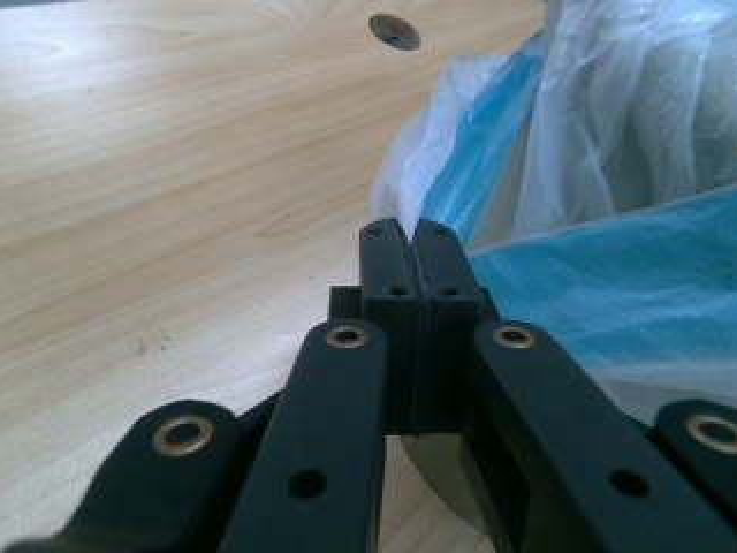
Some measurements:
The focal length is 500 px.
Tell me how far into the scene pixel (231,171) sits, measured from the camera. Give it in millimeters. about 294 mm
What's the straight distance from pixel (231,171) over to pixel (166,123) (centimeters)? about 4.9 cm
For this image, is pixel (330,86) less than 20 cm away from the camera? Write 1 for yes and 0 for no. 0
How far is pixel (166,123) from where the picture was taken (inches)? about 11.7 in
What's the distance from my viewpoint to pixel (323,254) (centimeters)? about 28.4 cm
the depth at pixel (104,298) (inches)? about 9.1 in
